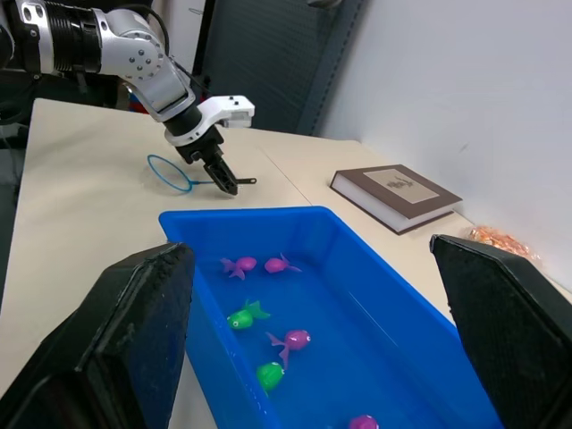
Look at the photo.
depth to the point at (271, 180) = 22.9in
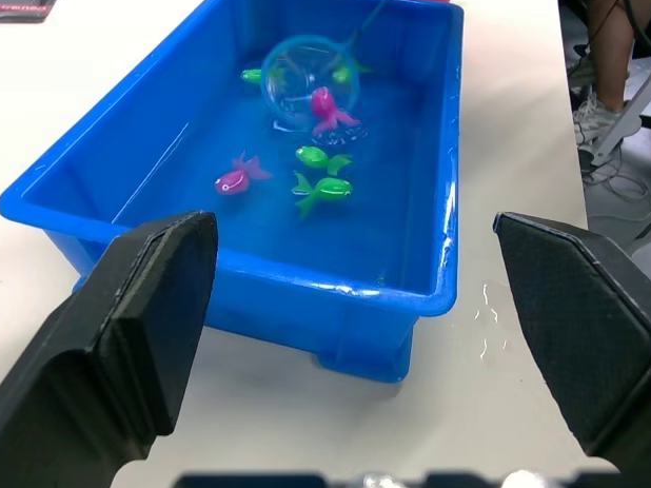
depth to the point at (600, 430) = 2.5in
